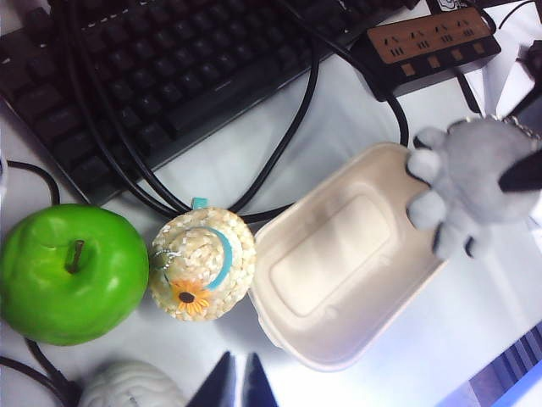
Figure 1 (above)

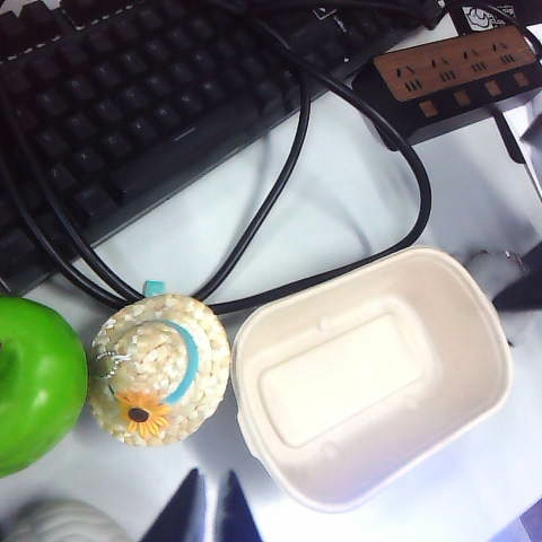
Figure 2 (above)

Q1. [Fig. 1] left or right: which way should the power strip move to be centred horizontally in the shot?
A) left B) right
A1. A)

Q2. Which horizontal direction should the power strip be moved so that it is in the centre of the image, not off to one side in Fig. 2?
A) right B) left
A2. B)

